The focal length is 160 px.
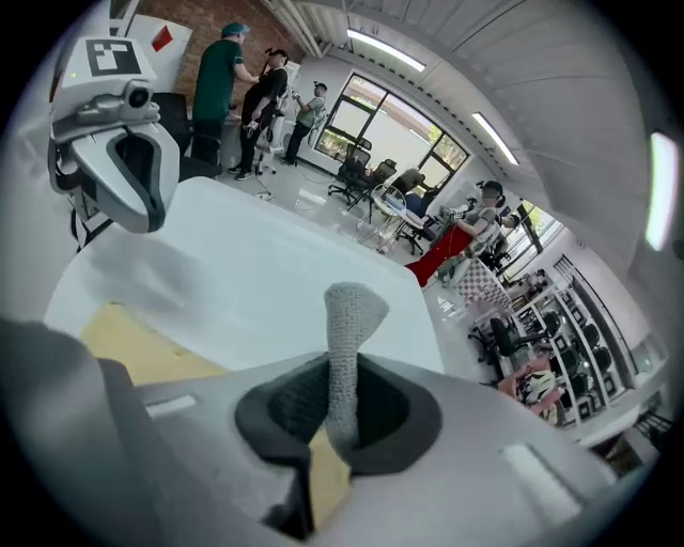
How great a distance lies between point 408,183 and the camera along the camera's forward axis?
10.119ft

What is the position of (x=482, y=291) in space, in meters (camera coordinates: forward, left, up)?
(1.888, -2.005, -0.273)

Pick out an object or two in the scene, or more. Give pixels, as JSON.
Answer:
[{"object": "book", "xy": [139, 348]}, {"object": "cloth", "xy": [344, 321]}]

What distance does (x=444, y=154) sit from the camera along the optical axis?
3.182 metres

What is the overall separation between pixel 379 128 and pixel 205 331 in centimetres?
476.1

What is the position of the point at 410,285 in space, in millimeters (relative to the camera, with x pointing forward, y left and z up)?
(380, -167, -34)

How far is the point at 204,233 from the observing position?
20.3cm

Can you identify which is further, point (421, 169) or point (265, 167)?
point (421, 169)

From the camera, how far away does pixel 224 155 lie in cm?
184.7

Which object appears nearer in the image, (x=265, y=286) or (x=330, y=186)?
(x=265, y=286)

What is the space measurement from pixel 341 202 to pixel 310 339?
3079 mm

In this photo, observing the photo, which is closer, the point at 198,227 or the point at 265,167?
the point at 198,227

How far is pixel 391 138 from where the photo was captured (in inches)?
126.19

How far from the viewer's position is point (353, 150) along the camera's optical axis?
269.4 cm

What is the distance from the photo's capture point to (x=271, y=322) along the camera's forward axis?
179 millimetres

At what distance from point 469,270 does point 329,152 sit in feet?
13.209

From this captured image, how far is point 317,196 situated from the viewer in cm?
269.5

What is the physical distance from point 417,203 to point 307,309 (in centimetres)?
316.3
